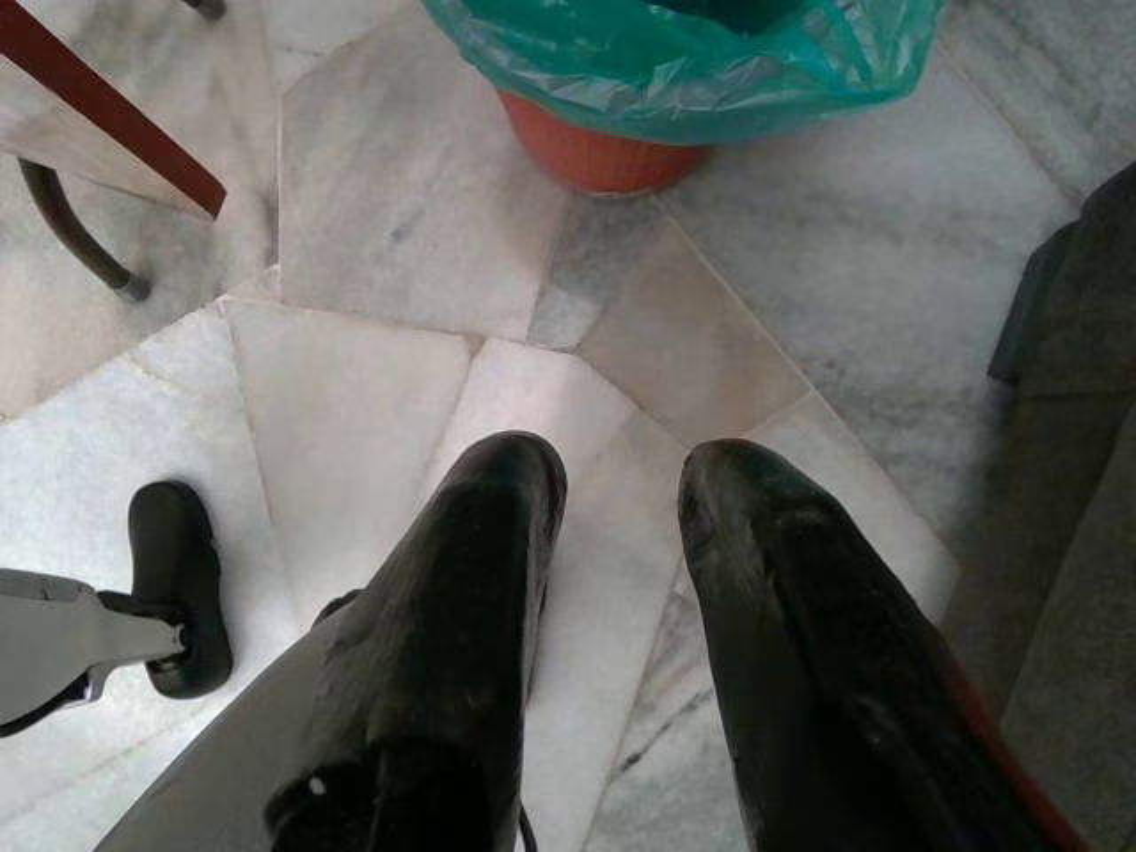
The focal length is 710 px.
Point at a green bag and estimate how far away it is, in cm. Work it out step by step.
Pixel: (680, 71)
Edge pixels: (481, 72), (920, 72)
Span in pixels = 920 - 481 = 439 px
Real span: about 22.8 cm
Distance from the camera = focal length * real span / span in pixels = 710 * 22.8 / 439 = 36.9 cm
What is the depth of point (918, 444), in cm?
63.7
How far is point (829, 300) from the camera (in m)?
0.642
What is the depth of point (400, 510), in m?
0.632
